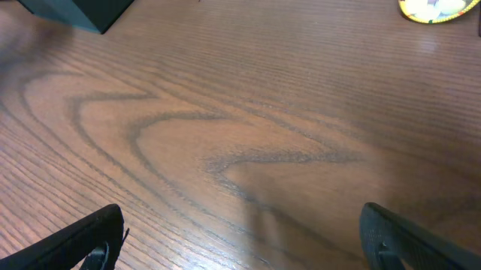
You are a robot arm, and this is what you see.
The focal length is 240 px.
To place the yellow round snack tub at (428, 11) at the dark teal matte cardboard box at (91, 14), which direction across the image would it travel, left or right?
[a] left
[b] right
[a]
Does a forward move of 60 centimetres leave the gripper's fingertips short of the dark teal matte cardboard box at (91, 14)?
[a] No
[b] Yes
[a]
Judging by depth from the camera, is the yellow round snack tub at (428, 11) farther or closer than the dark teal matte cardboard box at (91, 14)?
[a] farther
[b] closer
[b]
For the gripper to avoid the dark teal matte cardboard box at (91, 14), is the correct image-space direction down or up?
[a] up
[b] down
[b]
